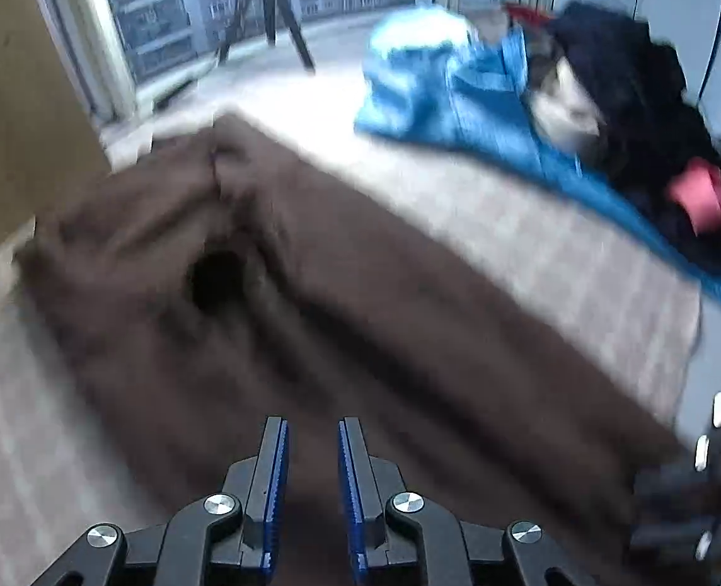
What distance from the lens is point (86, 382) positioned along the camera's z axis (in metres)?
0.179

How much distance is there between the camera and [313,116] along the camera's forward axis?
36.8 centimetres

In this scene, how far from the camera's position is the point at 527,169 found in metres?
0.324

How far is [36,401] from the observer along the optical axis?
6.94 inches

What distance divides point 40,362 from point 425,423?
24.9 centimetres

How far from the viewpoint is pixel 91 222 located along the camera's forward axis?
0.831 feet

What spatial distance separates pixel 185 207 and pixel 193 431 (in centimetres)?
17.4

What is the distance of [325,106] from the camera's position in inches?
15.10

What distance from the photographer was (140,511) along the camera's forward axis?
0.486ft

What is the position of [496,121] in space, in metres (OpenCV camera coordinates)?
(0.130, -0.160, 0.321)

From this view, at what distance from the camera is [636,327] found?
0.246 m

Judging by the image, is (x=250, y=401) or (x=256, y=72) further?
(x=256, y=72)

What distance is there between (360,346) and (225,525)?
14.1cm

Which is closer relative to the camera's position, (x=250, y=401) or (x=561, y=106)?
(x=250, y=401)

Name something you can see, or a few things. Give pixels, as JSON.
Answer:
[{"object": "long brown garment", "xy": [380, 309]}]

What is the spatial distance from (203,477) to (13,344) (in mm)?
198

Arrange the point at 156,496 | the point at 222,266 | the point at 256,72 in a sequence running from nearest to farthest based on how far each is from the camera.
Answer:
the point at 156,496
the point at 222,266
the point at 256,72

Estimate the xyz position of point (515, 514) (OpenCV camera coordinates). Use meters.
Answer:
(0.076, 0.101, 0.151)
